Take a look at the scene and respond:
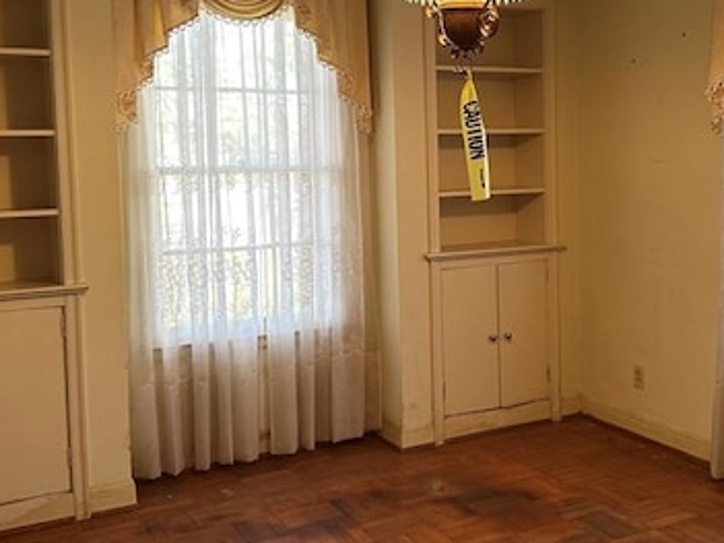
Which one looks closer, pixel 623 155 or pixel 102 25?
pixel 102 25

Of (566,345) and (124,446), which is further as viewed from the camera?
(566,345)

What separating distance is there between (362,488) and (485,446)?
77 cm

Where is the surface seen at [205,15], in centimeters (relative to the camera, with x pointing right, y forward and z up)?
(-70, 435, 115)

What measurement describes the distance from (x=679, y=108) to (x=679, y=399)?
1369mm

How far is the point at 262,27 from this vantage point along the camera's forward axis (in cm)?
447

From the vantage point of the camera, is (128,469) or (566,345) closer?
(128,469)

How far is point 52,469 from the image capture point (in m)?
4.02

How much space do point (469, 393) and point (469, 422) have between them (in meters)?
0.15

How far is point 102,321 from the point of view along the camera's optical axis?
13.3 ft

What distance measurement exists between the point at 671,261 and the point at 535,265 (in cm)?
77

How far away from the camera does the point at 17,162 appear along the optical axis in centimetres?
416

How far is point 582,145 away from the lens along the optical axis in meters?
5.00

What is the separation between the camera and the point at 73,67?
392 cm

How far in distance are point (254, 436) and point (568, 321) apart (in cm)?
174

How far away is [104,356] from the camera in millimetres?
4080

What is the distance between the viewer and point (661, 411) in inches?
182

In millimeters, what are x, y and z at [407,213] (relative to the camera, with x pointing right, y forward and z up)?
(221, 4652, 280)

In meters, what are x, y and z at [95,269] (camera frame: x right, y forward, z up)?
(-1.07, 4.03, 0.01)

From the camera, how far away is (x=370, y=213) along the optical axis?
483cm

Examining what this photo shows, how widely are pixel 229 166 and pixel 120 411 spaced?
1174mm
